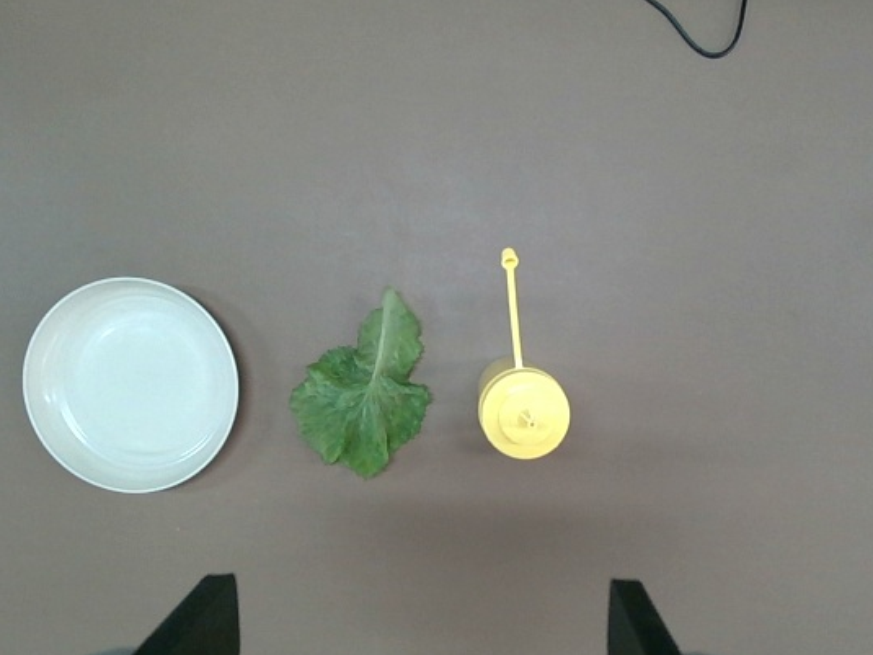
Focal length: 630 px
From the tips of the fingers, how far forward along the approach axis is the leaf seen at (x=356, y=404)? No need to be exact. Along the gripper's pointing direction, the leaf seen at (x=356, y=404) lies ahead of the fingertips by 42 cm.
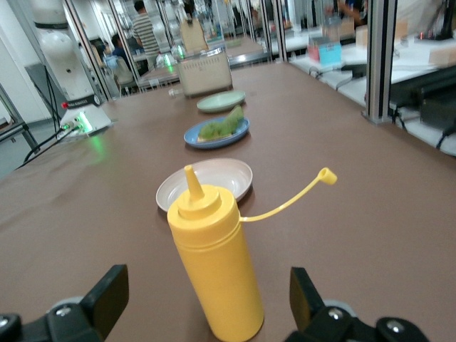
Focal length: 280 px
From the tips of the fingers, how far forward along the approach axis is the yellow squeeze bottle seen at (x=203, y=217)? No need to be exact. Along the gripper's pointing direction, the yellow squeeze bottle seen at (x=203, y=217) lies ahead of the fingertips by 6 cm.
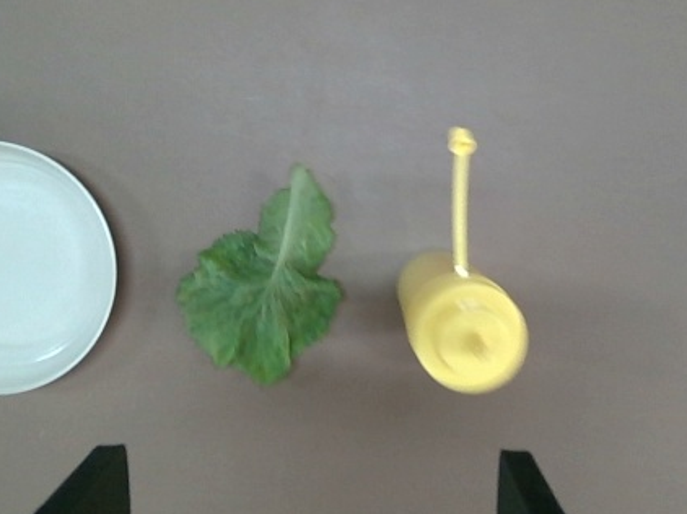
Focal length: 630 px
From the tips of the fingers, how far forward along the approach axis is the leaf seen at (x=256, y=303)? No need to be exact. Along the gripper's pointing direction, the leaf seen at (x=256, y=303) lies ahead of the fingertips by 33 cm.
